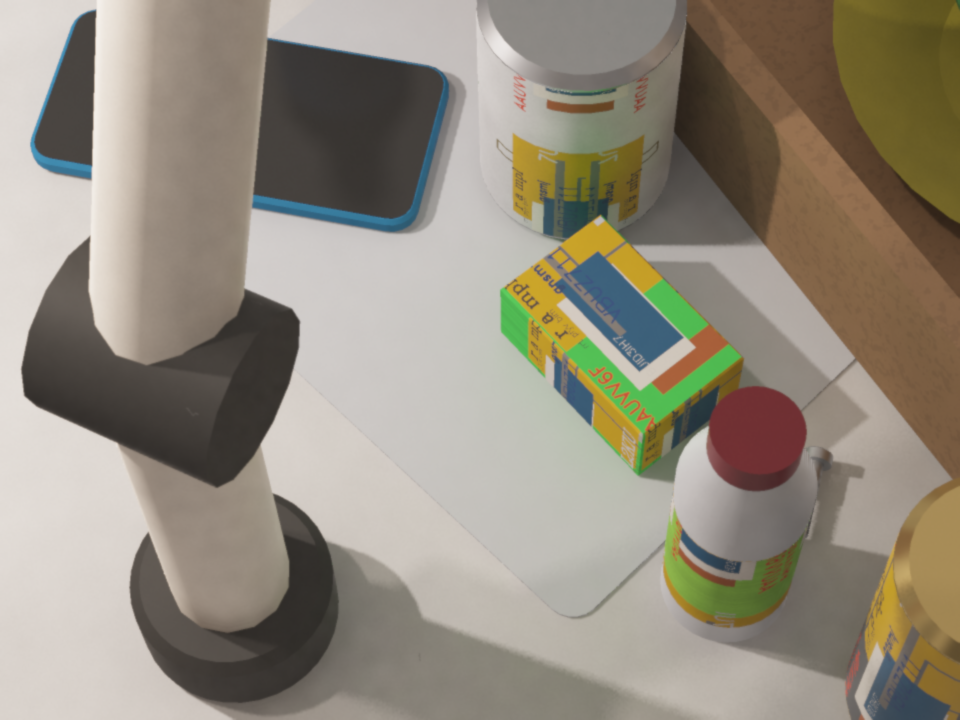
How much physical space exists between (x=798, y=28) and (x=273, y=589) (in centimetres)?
32.8

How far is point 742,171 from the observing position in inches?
33.55

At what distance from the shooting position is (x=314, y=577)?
774mm

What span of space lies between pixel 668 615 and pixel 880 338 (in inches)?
4.97

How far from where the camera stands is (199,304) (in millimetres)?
591

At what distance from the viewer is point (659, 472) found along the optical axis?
827mm

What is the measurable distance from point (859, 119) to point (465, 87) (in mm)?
157

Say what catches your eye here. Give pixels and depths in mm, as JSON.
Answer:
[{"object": "can", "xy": [577, 107], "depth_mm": 786}]

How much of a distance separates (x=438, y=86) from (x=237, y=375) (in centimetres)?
31.9

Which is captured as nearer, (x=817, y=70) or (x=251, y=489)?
(x=251, y=489)

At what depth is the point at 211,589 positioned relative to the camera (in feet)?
2.40

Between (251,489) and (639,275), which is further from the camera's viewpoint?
(639,275)

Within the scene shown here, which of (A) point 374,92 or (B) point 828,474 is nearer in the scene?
(B) point 828,474

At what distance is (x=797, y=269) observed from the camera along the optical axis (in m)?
0.85

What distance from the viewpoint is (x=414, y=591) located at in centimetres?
80.9

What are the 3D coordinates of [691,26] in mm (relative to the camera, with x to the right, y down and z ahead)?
(77, -122, 826)

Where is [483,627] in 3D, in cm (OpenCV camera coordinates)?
(0.1, 9.5, 80.2)

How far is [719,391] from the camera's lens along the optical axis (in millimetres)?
818
